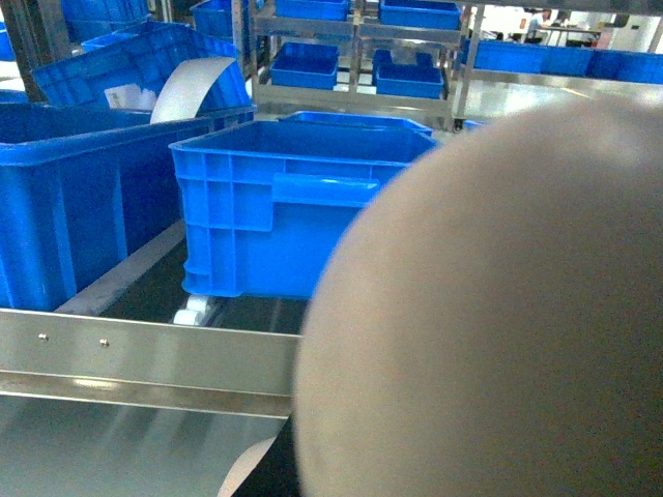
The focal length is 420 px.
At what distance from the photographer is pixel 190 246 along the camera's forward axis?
43.8cm

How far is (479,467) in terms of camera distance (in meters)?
0.054

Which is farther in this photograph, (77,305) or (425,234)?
(77,305)

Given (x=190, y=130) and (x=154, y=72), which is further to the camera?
(x=154, y=72)

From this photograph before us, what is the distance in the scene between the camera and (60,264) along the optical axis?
15.74 inches

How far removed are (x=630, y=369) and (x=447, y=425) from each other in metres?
0.024

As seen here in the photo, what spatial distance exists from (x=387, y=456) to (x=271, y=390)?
358 millimetres

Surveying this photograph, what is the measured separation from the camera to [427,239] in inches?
2.50

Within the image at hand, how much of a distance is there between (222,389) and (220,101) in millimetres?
763

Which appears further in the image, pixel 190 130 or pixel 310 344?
pixel 190 130

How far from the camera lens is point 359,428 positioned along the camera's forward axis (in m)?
0.065

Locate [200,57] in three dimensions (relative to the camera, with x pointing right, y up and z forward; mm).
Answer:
(-293, 413, 852)

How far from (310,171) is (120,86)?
24.89 inches

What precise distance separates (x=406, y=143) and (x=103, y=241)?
0.534 meters

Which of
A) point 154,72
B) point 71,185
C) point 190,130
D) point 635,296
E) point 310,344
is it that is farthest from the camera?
point 154,72

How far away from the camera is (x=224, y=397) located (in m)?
0.394

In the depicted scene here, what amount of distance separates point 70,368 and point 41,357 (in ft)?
0.092

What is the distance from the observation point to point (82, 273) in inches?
16.71

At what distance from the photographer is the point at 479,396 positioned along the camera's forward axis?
0.055 m

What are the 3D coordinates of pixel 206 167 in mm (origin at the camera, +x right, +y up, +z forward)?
(-129, 86, 393)

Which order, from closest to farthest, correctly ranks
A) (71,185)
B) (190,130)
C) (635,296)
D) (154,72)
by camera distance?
1. (635,296)
2. (71,185)
3. (190,130)
4. (154,72)

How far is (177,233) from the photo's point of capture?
1.804 feet

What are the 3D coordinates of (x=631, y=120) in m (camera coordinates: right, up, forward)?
(0.044, 0.021, 0.064)
